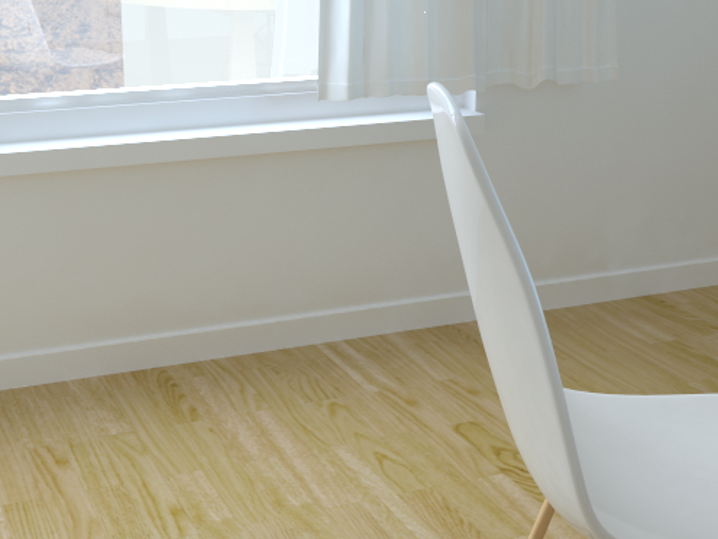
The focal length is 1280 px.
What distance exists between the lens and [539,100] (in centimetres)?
322

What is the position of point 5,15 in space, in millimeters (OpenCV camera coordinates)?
(-765, -549, 2719)

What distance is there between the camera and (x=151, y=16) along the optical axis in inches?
112

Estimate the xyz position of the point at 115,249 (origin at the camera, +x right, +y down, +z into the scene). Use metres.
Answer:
(-0.55, -0.04, 2.87)

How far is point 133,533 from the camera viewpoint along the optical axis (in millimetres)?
2250

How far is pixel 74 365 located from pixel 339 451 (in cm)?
70

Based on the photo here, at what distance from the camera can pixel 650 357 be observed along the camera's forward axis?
3.08m

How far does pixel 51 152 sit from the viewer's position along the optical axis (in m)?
2.70

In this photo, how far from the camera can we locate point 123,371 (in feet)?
9.69

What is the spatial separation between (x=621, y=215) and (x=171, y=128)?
125 centimetres

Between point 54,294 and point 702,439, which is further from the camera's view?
point 54,294

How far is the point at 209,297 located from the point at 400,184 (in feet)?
1.78

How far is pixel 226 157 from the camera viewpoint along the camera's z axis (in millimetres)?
2920

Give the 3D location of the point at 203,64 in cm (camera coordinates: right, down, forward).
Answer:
(-36, -47, 293)

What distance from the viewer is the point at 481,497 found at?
7.86 feet

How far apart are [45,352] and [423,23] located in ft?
3.70

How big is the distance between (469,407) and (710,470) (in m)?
1.29

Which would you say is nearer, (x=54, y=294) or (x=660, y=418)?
(x=660, y=418)

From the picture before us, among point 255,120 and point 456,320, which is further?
point 456,320

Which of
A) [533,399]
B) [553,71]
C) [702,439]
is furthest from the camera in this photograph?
[553,71]

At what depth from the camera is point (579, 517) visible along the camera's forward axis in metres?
1.25

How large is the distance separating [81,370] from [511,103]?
4.04 ft

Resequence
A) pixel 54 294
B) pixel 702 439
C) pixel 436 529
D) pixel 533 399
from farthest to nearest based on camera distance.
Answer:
pixel 54 294
pixel 436 529
pixel 702 439
pixel 533 399
